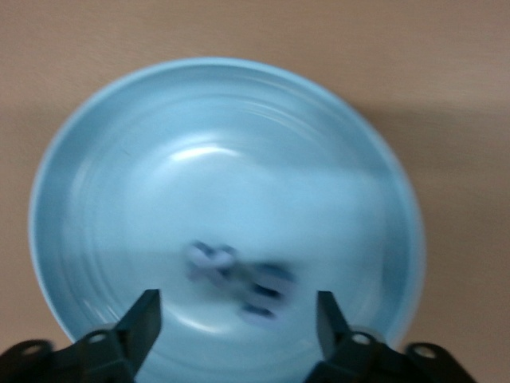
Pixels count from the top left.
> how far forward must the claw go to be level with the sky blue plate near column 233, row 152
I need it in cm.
0.7 centimeters
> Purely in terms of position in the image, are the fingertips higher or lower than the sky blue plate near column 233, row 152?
lower
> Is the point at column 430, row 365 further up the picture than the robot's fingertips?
no
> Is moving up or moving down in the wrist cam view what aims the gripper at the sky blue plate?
up
